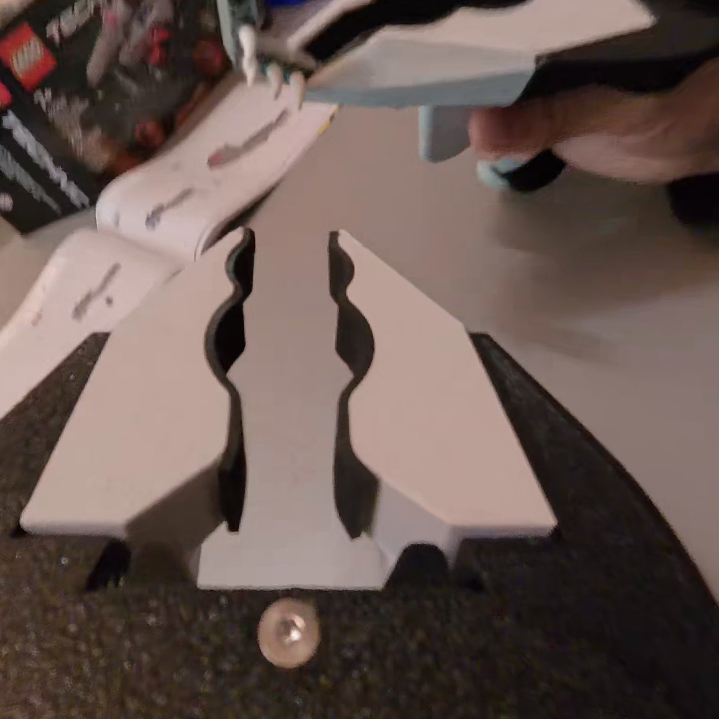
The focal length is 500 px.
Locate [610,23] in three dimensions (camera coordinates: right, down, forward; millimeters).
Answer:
(71, -97, 142)

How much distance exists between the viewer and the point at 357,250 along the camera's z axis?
0.12 meters

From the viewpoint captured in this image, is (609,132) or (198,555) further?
(198,555)

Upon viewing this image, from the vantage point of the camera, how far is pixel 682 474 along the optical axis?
0.20 meters

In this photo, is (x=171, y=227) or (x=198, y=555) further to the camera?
(x=171, y=227)

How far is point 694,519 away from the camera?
191 millimetres

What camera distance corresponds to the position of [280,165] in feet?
1.13

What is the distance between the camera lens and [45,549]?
6.0cm

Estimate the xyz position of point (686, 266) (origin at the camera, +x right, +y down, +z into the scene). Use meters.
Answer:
(0.138, -0.043, 0.234)

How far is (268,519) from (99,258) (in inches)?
8.57

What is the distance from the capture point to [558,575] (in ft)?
0.22

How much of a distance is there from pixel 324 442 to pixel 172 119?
33.8cm

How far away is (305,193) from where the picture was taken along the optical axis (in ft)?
1.06

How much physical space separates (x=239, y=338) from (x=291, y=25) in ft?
1.60

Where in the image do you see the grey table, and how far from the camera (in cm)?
(569, 338), 23.1 cm

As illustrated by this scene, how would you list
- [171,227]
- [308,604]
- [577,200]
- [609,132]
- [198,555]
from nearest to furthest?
1. [308,604]
2. [609,132]
3. [198,555]
4. [577,200]
5. [171,227]

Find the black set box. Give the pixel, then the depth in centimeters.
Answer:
(84, 79), 32.7 centimeters

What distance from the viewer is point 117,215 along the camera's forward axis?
34.2 cm

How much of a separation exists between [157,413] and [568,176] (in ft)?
0.87

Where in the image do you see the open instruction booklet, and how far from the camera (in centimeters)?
(174, 202), 32.9 centimeters
